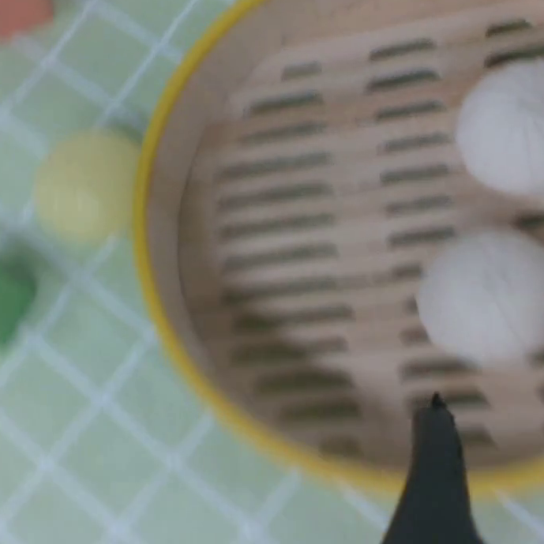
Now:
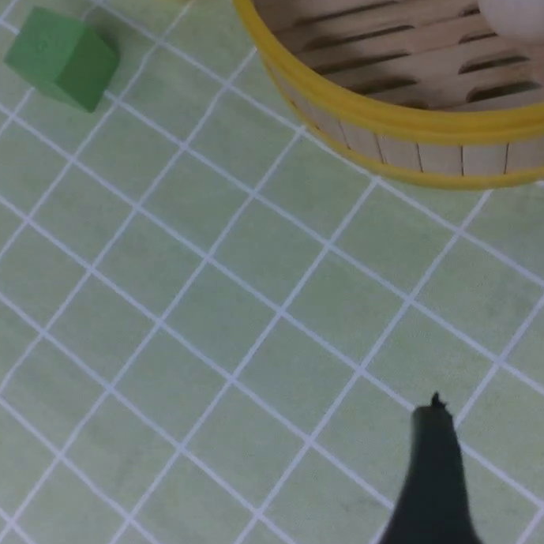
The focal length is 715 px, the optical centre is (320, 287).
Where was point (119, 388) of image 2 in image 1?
out of view
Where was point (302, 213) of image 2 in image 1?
[226, 495]
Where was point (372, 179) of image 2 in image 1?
hidden
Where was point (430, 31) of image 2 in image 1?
[366, 327]
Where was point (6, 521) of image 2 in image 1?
out of view
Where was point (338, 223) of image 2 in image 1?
[265, 511]
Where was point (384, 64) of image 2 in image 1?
[316, 357]
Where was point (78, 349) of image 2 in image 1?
out of view
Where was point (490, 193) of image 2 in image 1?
hidden
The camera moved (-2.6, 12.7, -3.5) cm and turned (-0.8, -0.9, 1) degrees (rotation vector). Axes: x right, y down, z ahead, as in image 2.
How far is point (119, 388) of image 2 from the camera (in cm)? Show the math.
Match in image 1: out of view, so can't triangulate
Depth ≈ 36.1 cm
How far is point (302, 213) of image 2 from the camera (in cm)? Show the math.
Match in image 1: (226, 495)
Lens distortion: small
Corrected for the turn = (226, 495) rotated by (0.8, 0.9, -1) degrees = (241, 485)
Shift in y = 485 - 213 = 272 px
Pixels from centre = 485 - 287 = 198 px
Depth = (focal length * move down - pixels from centre * move ahead) / shift = (715 * 12.7 - 198 * (-3.5)) / 272 = (9080.5 - (-693)) / 272 = 9773.5 / 272 = 35.9 cm
